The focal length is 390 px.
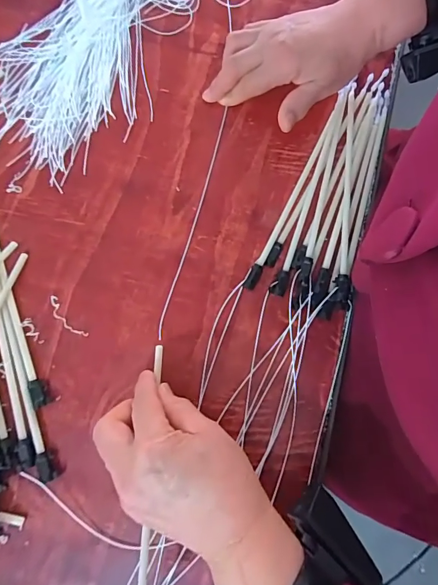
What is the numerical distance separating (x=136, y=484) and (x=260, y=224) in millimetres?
224

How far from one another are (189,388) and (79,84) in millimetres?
316

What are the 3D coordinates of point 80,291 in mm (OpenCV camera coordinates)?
(-121, -6, 374)

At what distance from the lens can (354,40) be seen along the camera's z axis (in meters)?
0.293

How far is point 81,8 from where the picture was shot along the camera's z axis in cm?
38.2

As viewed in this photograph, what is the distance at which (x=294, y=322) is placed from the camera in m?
0.347

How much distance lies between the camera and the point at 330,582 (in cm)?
25.7

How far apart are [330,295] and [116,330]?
0.628 feet

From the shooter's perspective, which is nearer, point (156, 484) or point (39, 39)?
point (156, 484)

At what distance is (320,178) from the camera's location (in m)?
0.358

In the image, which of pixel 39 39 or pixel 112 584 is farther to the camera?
pixel 39 39

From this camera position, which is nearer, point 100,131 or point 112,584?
point 112,584

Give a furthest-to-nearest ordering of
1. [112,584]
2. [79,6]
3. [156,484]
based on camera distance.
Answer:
1. [79,6]
2. [112,584]
3. [156,484]

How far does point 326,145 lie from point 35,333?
0.318m

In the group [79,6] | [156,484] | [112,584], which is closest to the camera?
[156,484]

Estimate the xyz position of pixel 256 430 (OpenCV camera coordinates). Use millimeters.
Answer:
(35, 112, 347)

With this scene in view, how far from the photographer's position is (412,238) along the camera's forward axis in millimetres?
201

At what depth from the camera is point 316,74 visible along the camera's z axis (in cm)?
31.0

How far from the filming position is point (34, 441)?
35.7 centimetres

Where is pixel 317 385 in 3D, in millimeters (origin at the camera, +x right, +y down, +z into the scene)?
(89, 77, 345)

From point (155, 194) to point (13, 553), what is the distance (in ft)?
1.020

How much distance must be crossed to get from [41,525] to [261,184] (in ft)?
1.111

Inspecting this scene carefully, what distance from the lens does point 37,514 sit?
0.359 meters
